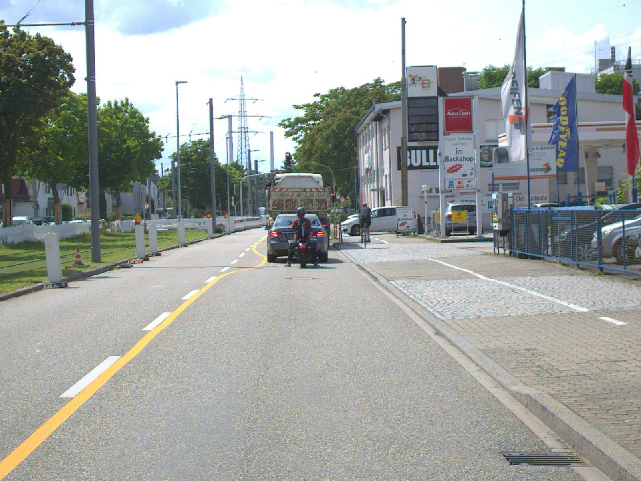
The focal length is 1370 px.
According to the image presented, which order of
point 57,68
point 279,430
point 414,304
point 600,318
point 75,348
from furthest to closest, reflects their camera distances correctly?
point 57,68, point 414,304, point 600,318, point 75,348, point 279,430

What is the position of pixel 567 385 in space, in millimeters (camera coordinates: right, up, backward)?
(2104, -1231, -11738)

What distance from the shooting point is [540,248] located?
35.2 m

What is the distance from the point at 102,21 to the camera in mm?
42889

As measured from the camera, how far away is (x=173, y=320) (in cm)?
1826

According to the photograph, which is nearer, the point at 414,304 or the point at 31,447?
the point at 31,447

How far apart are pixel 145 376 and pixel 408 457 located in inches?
173

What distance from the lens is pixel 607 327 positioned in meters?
16.6

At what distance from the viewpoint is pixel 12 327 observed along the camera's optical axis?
18.7 meters

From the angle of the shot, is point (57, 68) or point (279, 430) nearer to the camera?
point (279, 430)

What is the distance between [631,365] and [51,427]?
5.83m

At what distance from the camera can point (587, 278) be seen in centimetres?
2612

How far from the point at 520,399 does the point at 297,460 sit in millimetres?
3437

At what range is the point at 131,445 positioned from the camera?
9000 millimetres

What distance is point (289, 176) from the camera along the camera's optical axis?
6099 cm

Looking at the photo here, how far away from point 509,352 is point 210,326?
16.1ft

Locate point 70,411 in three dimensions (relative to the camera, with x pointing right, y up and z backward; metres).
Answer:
(-1.88, -1.28, -10.31)

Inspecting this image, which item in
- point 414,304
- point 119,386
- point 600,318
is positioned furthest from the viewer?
point 414,304

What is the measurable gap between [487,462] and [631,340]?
6.82 meters

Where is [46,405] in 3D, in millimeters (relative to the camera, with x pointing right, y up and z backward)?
(-2137, -1281, -10706)

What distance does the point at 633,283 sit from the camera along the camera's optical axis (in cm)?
2416

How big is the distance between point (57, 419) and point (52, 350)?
5.35 m
